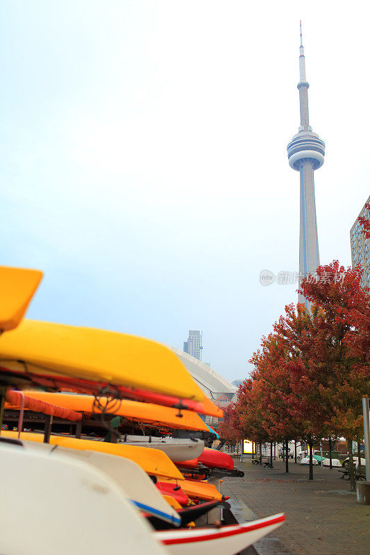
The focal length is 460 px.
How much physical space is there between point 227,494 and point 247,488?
2991mm

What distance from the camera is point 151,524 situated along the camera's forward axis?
4453 mm

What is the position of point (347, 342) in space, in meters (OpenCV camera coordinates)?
(4.02, 1.61, 11.50)

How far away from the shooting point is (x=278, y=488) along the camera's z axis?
1672 centimetres

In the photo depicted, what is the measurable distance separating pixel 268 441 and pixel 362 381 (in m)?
17.0

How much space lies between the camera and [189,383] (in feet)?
10.5

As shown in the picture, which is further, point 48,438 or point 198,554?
point 48,438

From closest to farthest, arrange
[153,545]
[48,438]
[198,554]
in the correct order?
[153,545]
[198,554]
[48,438]

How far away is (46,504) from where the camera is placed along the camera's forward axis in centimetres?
261

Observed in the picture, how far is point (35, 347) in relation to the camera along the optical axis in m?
3.25

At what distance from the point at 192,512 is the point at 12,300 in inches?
126

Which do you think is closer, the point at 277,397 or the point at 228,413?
the point at 277,397

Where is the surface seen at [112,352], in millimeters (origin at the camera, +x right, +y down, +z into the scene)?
(-508, 525, 3234)

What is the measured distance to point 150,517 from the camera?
4461mm

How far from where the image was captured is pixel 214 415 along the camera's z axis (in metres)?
6.16

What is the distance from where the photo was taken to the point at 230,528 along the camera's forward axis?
371cm

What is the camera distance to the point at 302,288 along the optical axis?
1636 centimetres

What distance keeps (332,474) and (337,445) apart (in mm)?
29558

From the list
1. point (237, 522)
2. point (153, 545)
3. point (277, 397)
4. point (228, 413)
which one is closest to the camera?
point (153, 545)

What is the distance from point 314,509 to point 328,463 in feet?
98.5

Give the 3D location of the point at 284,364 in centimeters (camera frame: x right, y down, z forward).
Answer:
(410, 358, 1906)

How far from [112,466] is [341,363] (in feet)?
40.1
